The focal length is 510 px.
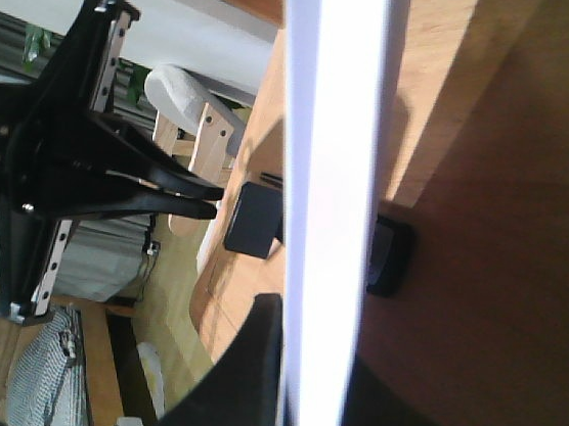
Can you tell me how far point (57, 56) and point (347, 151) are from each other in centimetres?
21.6

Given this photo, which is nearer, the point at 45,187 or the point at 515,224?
the point at 515,224

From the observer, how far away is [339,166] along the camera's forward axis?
0.225 ft

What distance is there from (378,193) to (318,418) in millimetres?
33

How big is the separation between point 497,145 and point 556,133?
25mm

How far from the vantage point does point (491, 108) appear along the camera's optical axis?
0.216 meters

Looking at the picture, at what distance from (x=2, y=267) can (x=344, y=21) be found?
0.235 meters

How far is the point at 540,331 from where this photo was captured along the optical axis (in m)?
0.173

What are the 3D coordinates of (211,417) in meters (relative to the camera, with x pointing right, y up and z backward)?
(-0.010, -0.028, -0.070)

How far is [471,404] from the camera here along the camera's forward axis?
0.187 m

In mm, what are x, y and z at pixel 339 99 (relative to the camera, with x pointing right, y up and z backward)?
(7, 15, -66)

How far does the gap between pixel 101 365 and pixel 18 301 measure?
6.701ft

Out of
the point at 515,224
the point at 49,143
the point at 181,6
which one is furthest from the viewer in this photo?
the point at 181,6

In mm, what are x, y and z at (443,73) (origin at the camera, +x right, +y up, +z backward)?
(79, 69, -250)

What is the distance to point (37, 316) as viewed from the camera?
0.827ft

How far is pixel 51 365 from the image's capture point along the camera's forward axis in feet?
6.680

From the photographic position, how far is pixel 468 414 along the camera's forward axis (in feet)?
0.613

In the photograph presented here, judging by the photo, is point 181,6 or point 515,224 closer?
point 515,224

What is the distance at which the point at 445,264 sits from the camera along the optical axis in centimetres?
21.8

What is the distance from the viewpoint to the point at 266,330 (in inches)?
3.88

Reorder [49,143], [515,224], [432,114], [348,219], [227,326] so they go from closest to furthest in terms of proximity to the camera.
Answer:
[348,219] → [515,224] → [49,143] → [432,114] → [227,326]

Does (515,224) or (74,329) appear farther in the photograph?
(74,329)
